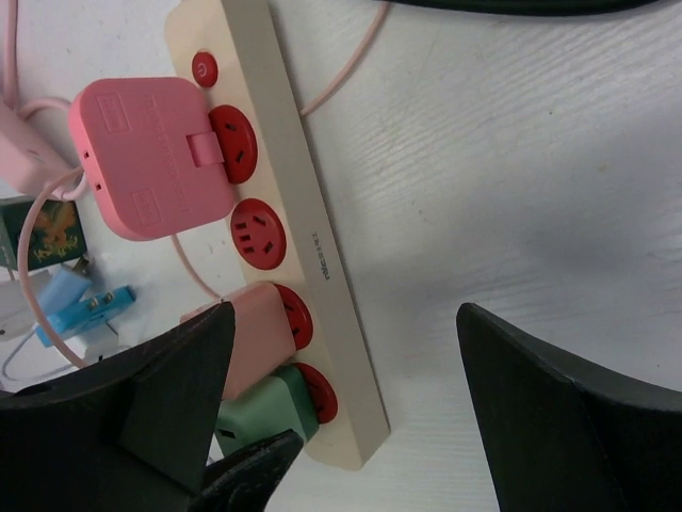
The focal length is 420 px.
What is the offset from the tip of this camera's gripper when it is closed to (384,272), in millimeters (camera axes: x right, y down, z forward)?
(19, -13, 62)

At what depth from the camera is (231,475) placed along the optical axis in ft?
0.55

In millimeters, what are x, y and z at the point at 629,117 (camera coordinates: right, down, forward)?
(94, -49, 140)

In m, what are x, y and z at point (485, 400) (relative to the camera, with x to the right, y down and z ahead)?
(0.039, 0.040, 0.121)

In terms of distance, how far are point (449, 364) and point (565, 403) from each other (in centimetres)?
13.2

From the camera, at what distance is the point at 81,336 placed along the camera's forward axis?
14.76 inches

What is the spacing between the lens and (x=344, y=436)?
0.22 metres

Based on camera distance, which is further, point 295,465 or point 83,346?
point 83,346

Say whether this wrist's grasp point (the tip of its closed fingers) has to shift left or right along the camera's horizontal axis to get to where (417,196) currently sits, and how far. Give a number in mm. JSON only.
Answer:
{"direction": "right", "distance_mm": 32}

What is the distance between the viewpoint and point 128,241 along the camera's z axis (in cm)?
33.6

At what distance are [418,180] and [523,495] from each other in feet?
0.42

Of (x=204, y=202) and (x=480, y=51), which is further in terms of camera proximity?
(x=204, y=202)

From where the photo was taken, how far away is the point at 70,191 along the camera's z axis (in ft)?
1.11

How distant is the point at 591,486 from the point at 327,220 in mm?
164

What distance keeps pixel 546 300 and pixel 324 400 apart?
0.12m

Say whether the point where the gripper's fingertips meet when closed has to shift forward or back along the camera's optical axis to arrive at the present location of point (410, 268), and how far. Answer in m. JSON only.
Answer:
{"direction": "forward", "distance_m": 0.053}

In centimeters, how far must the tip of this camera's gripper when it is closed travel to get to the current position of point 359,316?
8.1

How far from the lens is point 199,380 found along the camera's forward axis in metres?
0.11

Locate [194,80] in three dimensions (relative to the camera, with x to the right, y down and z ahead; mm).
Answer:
(-72, -85, 194)

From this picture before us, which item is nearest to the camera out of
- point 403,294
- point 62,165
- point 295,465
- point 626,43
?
point 626,43

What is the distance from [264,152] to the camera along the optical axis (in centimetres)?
18.6

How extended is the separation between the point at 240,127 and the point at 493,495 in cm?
22.1

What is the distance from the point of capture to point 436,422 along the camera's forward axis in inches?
8.76

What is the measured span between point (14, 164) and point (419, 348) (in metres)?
0.32

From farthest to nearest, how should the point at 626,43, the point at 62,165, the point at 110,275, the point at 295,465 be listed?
the point at 110,275
the point at 62,165
the point at 295,465
the point at 626,43

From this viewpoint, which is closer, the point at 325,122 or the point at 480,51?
the point at 480,51

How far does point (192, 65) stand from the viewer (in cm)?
19.1
